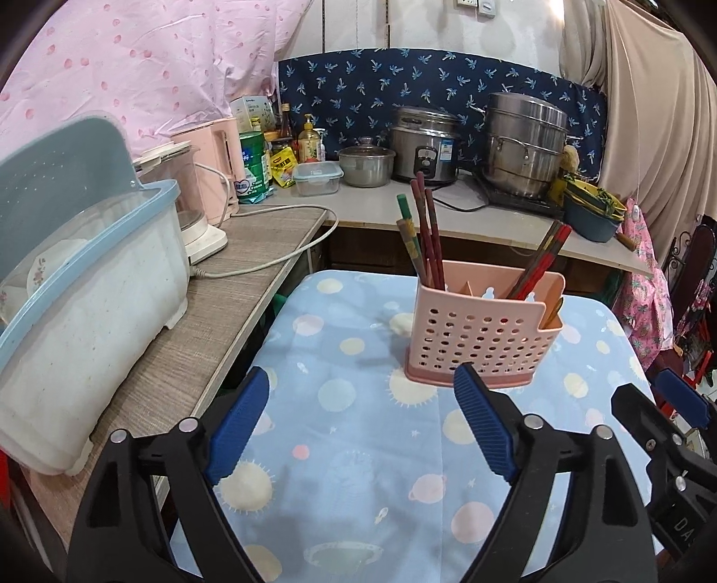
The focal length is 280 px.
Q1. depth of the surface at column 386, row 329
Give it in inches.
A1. 16.3

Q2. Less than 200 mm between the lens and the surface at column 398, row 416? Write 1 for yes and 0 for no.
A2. 0

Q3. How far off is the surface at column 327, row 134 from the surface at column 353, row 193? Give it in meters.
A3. 0.515

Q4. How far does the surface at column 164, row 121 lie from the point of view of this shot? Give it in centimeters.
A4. 45.9

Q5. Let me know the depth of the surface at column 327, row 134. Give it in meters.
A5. 1.084

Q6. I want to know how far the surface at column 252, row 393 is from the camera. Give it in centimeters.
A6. 9.7

